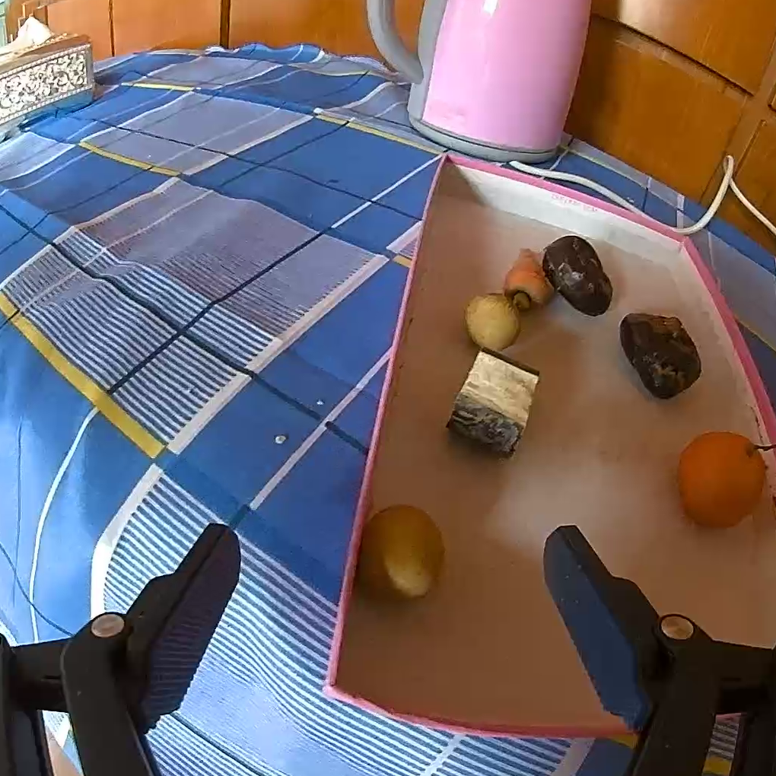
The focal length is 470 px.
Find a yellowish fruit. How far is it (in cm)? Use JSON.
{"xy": [401, 549], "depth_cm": 11.7}
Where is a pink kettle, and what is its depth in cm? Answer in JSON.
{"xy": [495, 14], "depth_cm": 25.1}
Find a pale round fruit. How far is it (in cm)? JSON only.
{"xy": [491, 320], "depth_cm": 18.3}
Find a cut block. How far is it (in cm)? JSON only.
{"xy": [495, 404], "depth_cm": 14.7}
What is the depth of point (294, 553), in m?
0.14
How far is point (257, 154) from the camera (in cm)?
30.2
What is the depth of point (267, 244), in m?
0.23
